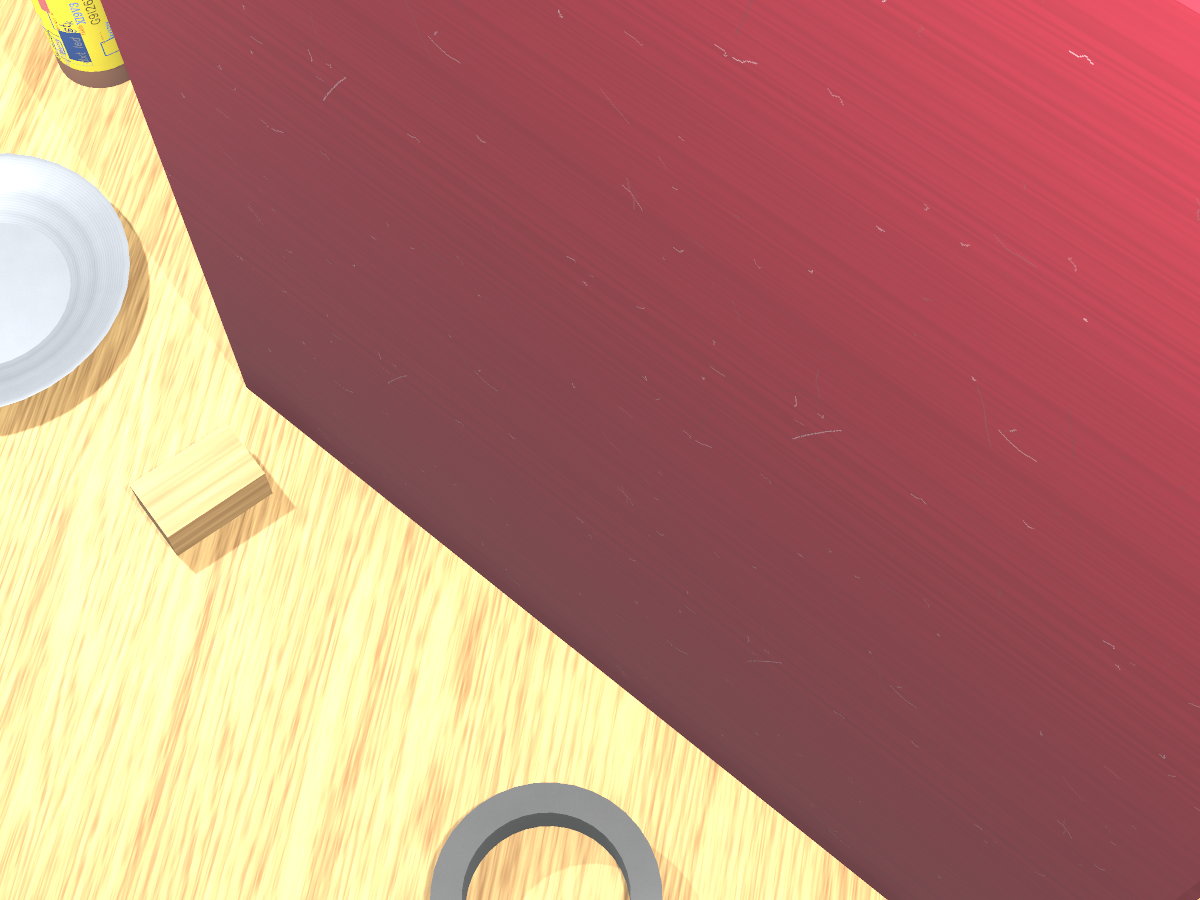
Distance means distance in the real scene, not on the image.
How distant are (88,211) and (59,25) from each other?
106mm

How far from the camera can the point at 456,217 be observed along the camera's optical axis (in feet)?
1.95

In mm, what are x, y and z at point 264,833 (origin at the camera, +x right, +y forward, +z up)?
(-157, 841, -180)

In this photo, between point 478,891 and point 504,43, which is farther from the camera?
point 478,891

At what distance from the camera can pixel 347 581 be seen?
0.90 metres

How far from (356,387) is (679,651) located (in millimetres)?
189

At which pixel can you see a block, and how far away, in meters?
(201, 489), 0.895 meters

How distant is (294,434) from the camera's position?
36.82 inches

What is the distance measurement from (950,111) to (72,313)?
0.68 metres

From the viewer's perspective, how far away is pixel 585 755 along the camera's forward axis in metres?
0.86

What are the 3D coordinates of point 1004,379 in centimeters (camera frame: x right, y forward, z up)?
(9.9, 43.7, 1.7)

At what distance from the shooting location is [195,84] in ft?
2.20

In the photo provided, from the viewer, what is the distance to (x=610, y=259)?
0.54 m

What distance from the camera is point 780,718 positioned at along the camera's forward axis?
29.21 inches

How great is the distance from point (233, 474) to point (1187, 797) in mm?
519

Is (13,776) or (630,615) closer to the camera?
(630,615)

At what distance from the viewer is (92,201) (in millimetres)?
980
